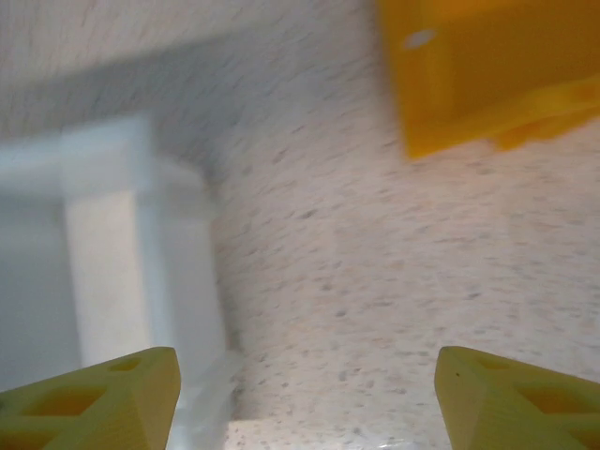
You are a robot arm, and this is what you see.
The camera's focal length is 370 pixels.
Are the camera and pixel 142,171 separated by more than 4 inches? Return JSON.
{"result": true}

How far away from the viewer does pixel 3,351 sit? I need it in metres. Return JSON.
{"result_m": 0.187}

